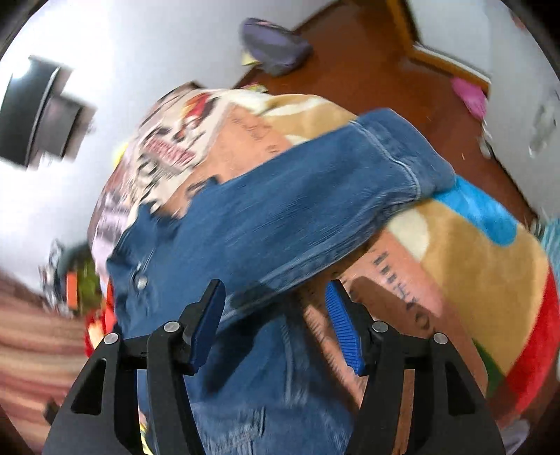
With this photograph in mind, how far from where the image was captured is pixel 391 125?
14.2 centimetres

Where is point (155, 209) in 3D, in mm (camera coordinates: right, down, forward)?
(-234, -44, 383)

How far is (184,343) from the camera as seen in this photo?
6.6cm

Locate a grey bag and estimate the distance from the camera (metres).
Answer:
[276, 46], 0.927 metres

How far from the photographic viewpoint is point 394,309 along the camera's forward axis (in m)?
0.114

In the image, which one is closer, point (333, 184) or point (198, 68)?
point (333, 184)

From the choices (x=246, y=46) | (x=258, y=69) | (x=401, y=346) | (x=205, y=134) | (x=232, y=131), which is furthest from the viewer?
(x=258, y=69)

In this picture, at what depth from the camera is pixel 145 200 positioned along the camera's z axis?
40.5 cm

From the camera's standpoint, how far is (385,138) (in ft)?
0.462

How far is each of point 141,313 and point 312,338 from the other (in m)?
0.326

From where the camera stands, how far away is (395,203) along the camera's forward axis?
13.0 centimetres

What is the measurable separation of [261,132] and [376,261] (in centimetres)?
18.8

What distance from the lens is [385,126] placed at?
0.471 feet

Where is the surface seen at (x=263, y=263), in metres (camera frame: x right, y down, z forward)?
(-0.006, 0.021, 0.143)

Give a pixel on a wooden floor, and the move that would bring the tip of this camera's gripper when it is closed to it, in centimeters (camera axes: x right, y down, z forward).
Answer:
[368, 69], offset (45.5, -81.7, 61.8)

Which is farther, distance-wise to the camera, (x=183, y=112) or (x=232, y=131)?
(x=183, y=112)

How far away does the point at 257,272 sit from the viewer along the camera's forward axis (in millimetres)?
143

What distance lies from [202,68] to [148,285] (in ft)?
4.668

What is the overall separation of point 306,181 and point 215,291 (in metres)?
0.095
